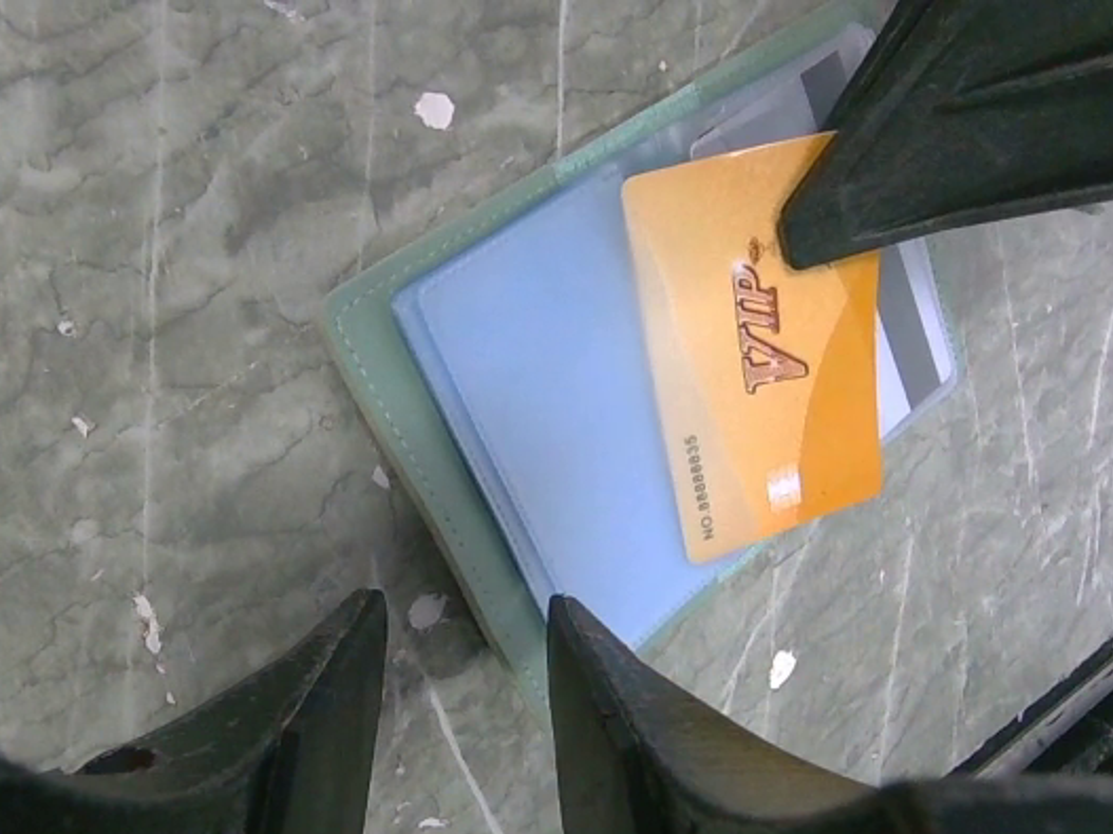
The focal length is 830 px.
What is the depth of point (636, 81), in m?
0.171
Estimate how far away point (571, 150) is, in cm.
16.6
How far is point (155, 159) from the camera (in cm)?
13.1
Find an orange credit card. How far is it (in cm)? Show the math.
Location: (759, 343)
Edge pixels: (732, 154), (805, 520)
Span in the image = sqrt((805 - 732)^2 + (520 - 154)^2) = 373 px
Real span: about 8.4 cm
Depth = focal length * real span / span in the image = 830 * 8.4 / 373 = 18.7 cm
